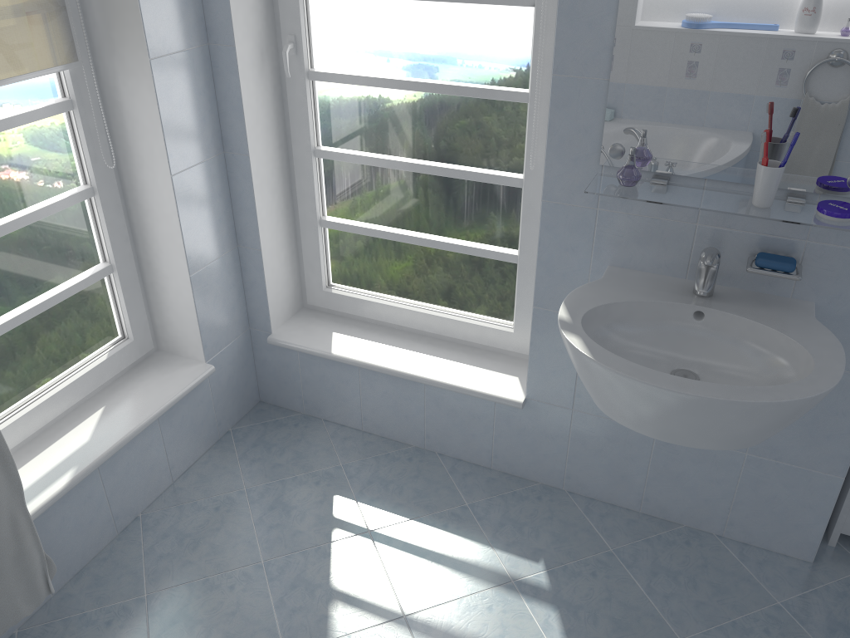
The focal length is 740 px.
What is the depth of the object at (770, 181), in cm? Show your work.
Opposite edges: (772, 159), (761, 208)
Physical span ≈ 11.2 cm
Apparent span = sqrt((772 - 761)^2 + (208 - 159)^2) = 50 px
Depth = focal length * physical span / apparent span = 740 * 11.2 / 50 = 165.8 cm
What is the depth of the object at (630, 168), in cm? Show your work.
Opposite edges: (636, 148), (617, 180)
Physical span ≈ 8.8 cm
Apparent span = sqrt((636 - 617)^2 + (180 - 148)^2) = 37 px
Depth = focal length * physical span / apparent span = 740 * 8.8 / 37 = 176.0 cm
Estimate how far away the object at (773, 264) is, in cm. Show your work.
Opposite edges: (755, 259), (796, 266)
Physical span ≈ 10.1 cm
Apparent span = sqrt((796 - 755)^2 + (266 - 259)^2) = 42 px
Depth = focal length * physical span / apparent span = 740 * 10.1 / 42 = 178.0 cm
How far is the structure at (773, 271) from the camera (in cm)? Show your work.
Opposite edges: (747, 260), (801, 270)
Physical span ≈ 13.2 cm
Apparent span = sqrt((801 - 747)^2 + (270 - 260)^2) = 55 px
Depth = focal length * physical span / apparent span = 740 * 13.2 / 55 = 177.6 cm
